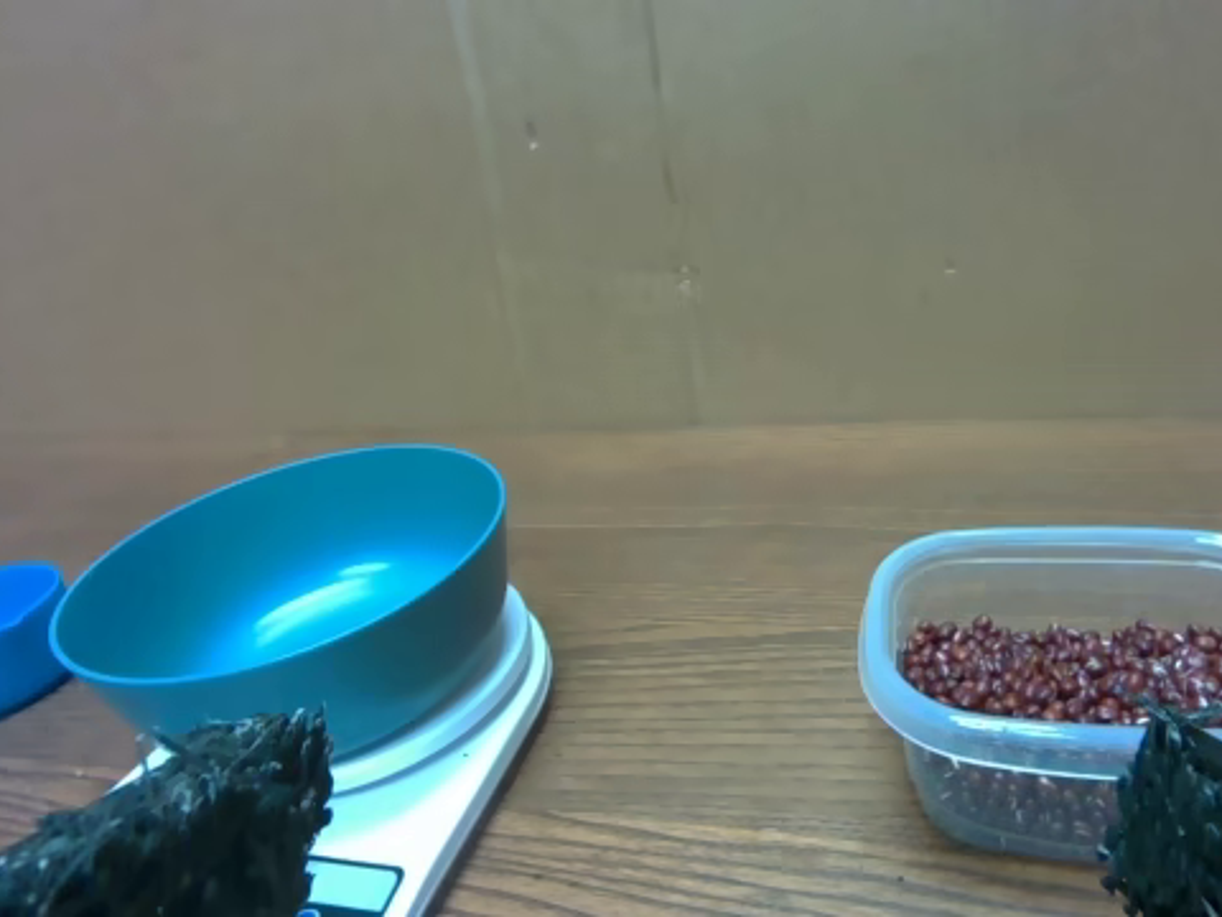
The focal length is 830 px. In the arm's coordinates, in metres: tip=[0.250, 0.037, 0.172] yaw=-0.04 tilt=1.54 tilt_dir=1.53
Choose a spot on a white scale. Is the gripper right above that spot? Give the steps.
White scale: at (416, 788)
Where the gripper would land: below the image
Offset right in the image ~ -0.138 m
Offset up in the image ~ 0.153 m
Image right, in the arm's axes = (cos(yaw), sin(yaw)) = (cos(-0.04), sin(-0.04)) = (0.999, -0.040)
Image up, in the arm's axes = (-sin(yaw), cos(yaw)) = (0.040, 0.999)
Move = offset right * image right + offset up * image up = -0.138 * (0.999, -0.040) + 0.153 * (0.040, 0.999) = (-0.132, 0.158) m
New position = tip + move = (0.250, 0.037) + (-0.132, 0.158) = (0.118, 0.195) m
Distance to move = sqrt((-0.132)**2 + 0.158**2) = 0.206 m
Lined up (within 0.02 m)? 0.206 >= 0.02, so no
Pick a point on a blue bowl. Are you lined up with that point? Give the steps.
Blue bowl: at (301, 594)
Where the gripper would land: below the image
Offset right in the image ~ -0.224 m
Offset up in the image ~ 0.252 m
Image right, in the arm's axes = (cos(yaw), sin(yaw)) = (cos(-0.04), sin(-0.04)) = (0.999, -0.040)
Image up, in the arm's axes = (-sin(yaw), cos(yaw)) = (0.040, 0.999)
Move = offset right * image right + offset up * image up = -0.224 * (0.999, -0.040) + 0.252 * (0.040, 0.999) = (-0.214, 0.261) m
New position = tip + move = (0.250, 0.037) + (-0.214, 0.261) = (0.036, 0.298) m
Distance to move = sqrt((-0.214)**2 + 0.261**2) = 0.338 m
Lined up (within 0.02 m)? 0.338 >= 0.02, so no
